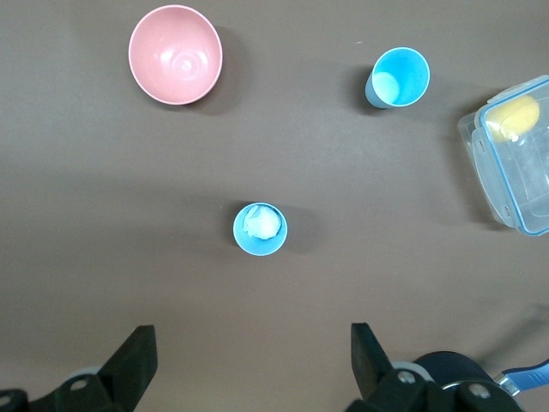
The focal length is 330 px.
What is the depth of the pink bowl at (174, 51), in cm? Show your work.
True size ≈ 12.9 cm
Edges: (129, 54), (221, 54)
Size in the image = 221 - 129 = 92 px
Distance = focal length · true size / size in the image = 330 · 12.9 / 92 = 46.3 cm
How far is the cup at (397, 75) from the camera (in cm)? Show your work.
True size ≈ 8.2 cm
Edges: (397, 48), (397, 106)
Size in the image = 106 - 48 = 58 px
Distance = focal length · true size / size in the image = 330 · 8.2 / 58 = 46.7 cm
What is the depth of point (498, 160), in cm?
44.8
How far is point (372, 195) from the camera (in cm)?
53.6
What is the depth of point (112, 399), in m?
0.110
